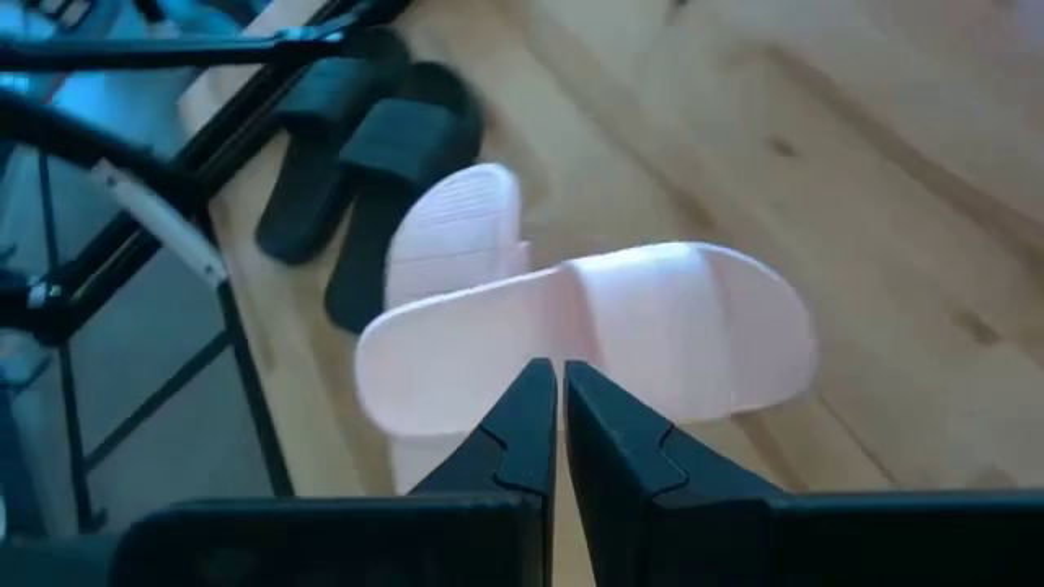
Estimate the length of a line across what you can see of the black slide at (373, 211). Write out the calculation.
Physical span ≈ 20.6 cm
Endpoints: (328, 285), (457, 75)
Span in the image = √((457 − 328)² + (285 − 75)²) = 246 px
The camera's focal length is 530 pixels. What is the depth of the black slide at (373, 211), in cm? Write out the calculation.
Depth = focal length × physical span / span in the image = 530 × 20.6 / 246 = 44.4 cm
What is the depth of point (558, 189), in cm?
40.3
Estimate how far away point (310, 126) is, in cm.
46.3
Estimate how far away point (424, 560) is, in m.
0.035
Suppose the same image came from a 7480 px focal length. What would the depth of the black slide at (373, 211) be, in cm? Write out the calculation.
Depth = focal length × physical span / span in the image = 7480 × 20.6 / 246 = 626.4 cm
